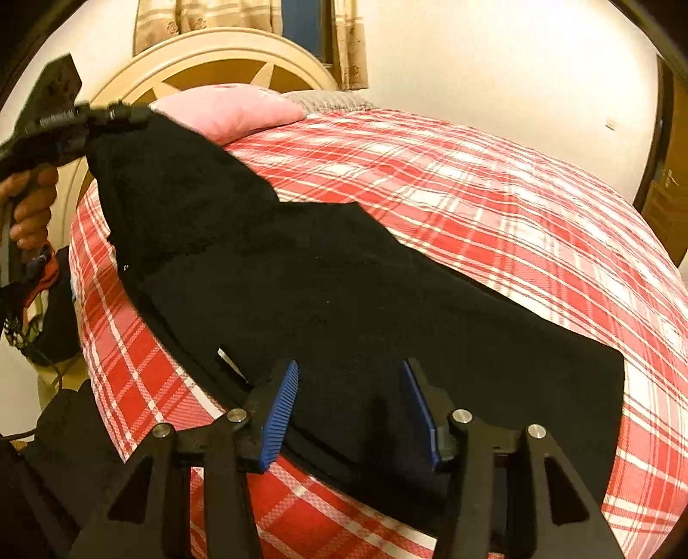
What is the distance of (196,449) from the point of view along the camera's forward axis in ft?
0.199

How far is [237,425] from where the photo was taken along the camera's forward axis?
70 mm

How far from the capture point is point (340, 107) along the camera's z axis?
3.321 feet

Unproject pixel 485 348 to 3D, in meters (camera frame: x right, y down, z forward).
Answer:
(0.094, 0.036, 0.159)

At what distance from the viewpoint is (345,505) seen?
0.113m

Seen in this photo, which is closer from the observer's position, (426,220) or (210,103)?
(426,220)

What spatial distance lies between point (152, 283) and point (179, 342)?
8.3 cm

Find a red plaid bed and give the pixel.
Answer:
(495, 207)

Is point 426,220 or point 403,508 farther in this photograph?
point 426,220

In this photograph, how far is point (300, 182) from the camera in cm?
38.6

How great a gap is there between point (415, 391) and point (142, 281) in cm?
27.4

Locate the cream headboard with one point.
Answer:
(207, 65)

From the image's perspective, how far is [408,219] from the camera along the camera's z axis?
0.314 metres

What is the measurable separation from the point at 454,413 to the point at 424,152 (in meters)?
0.607

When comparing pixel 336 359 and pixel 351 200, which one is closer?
pixel 336 359

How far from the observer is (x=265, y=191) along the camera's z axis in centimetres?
26.8

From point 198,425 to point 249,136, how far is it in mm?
808

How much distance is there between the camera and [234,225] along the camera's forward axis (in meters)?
0.245

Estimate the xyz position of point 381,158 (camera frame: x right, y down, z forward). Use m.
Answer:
(0.070, -0.277, 0.477)
